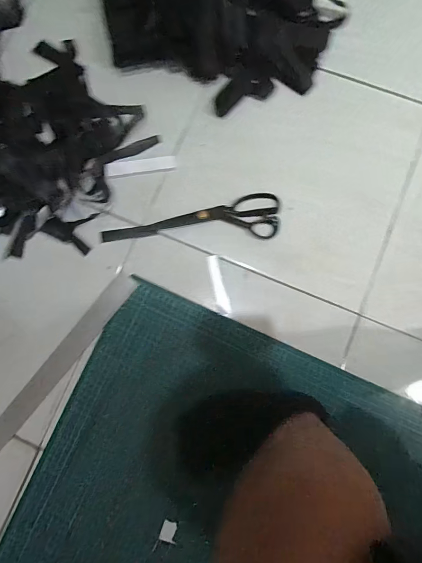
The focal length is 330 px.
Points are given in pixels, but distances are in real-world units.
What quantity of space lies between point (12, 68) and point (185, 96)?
33.3 centimetres

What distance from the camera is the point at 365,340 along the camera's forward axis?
0.547 metres

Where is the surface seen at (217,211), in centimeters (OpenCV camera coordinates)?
(1.2, -12.2, 57.1)

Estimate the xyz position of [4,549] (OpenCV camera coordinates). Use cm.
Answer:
(-32.2, 41.7, 52.0)

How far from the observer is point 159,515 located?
524 mm

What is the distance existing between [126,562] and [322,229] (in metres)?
0.607

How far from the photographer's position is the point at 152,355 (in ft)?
1.795

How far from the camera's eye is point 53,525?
0.528 m

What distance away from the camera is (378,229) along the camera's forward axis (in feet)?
1.838

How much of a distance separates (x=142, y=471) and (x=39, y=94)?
68.0cm

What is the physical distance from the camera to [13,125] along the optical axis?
0.585 meters

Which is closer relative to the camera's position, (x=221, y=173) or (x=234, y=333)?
(x=234, y=333)

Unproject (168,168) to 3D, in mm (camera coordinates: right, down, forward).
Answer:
(-75, -197, 575)

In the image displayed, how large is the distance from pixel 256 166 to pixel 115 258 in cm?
30.0

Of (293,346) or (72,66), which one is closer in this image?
(293,346)

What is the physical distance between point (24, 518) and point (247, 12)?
91.2 cm

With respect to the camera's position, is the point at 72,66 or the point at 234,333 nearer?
the point at 234,333

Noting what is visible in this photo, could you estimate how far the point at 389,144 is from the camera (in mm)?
577

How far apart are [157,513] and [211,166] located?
580 mm

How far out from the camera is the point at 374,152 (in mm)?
577

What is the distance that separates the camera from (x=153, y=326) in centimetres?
55.5
